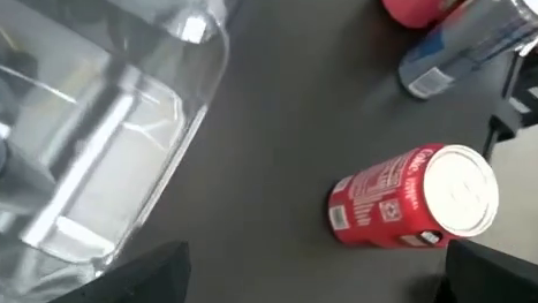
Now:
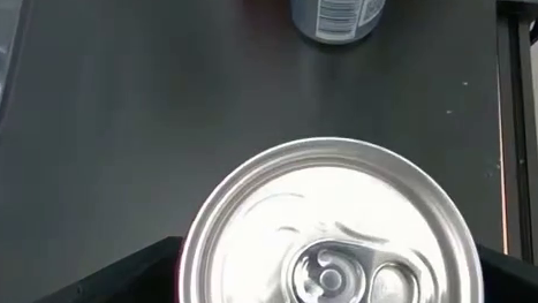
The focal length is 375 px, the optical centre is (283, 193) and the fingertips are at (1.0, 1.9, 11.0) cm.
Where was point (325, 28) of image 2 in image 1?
[417, 86]
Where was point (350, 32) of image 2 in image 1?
[426, 94]
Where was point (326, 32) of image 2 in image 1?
[415, 88]
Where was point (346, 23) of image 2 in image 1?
[428, 89]
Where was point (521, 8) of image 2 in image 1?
[498, 124]
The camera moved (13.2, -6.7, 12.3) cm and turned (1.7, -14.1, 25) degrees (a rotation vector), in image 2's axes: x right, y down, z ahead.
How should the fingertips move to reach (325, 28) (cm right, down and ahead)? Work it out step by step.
In image 1: (417, 86)
Lens distortion: small
Without the rotation = (417, 86) rotated by (-1.7, 14.1, -25) degrees = (463, 15)
Parallax in x = 463 - 325 = 138 px
Pixels from centre = 463 - 283 = 180 px
Depth = (focal length × move right - pixels from centre × move ahead) / parallax = (375 × 13.2 - 180 × 12.3) / 138 = (4950 - 2214) / 138 = 2736 / 138 = 19.8 cm
Right of the camera = (x - centre x) × depth / focal length = (325 - 283) × 19.8 / 375 = 2.2 cm
Down from the camera = (y - centre y) × depth / focal length = (28 - 193) × 19.8 / 375 = -8.7 cm
From the fingertips = (right, down, depth) - fingertips = (2.2, -8.7, 19.8) - (1.0, 1.9, 11.0) = (1.2, -10.6, 8.8) cm
Is that point where the fingertips would close? no
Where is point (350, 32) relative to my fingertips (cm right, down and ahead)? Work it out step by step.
In image 1: (426, 94)
Lens distortion: small
Without the rotation = (426, 94) rotated by (-1.7, 14.1, -25) degrees = (477, 17)
Parallax in x = 477 - 350 = 127 px
Pixels from centre = 477 - 283 = 194 px
Depth = (focal length × move right - pixels from centre × move ahead) / parallax = (375 × 13.2 - 194 × 12.3) / 127 = (4950 - 2386.2) / 127 = 2563.8 / 127 = 20.2 cm
Right of the camera = (x - centre x) × depth / focal length = (350 - 283) × 20.2 / 375 = 3.6 cm
Down from the camera = (y - centre y) × depth / focal length = (32 - 193) × 20.2 / 375 = -8.7 cm
From the fingertips = (right, down, depth) - fingertips = (3.6, -8.7, 20.2) - (1.0, 1.9, 11.0) = (2.6, -10.6, 9.2) cm
Is that point where the fingertips would close? no
